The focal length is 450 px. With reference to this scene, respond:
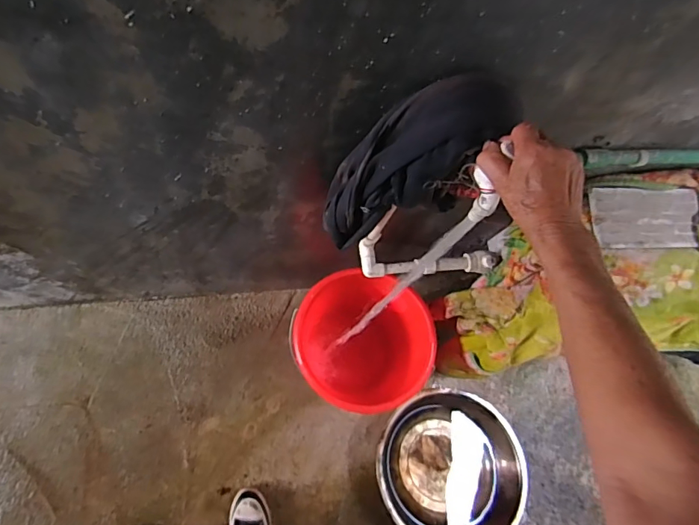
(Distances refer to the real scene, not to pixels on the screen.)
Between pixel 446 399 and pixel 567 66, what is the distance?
0.945 meters

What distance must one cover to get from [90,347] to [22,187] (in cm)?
73.4

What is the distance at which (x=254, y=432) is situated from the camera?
1198 millimetres

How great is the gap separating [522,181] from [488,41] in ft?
0.493

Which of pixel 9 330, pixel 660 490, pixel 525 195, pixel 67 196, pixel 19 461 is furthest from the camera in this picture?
pixel 9 330

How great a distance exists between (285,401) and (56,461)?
0.592 meters

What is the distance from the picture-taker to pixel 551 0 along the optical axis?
1.342ft

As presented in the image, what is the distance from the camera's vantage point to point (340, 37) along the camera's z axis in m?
0.412

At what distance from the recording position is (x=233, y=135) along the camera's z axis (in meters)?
0.539

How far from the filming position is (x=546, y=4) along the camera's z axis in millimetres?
412

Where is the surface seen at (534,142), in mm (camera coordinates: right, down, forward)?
(164, -110, 418)

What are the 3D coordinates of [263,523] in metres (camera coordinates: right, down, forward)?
(-0.209, 0.602, 1.094)

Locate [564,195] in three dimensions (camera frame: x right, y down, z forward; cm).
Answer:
(18.2, -6.0, 40.8)

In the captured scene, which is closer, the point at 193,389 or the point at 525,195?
the point at 525,195

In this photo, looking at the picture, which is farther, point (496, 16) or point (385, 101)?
point (385, 101)

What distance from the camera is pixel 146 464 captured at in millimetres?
1135

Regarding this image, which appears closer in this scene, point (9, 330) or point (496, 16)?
point (496, 16)

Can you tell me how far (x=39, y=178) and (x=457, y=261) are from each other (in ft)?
2.523

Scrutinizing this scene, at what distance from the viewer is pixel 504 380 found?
1.321m

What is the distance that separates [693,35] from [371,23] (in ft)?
1.126

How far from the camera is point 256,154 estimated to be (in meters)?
0.591

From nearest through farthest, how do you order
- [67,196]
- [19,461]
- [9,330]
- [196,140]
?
[196,140] < [67,196] < [19,461] < [9,330]

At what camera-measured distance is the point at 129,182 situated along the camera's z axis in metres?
0.619
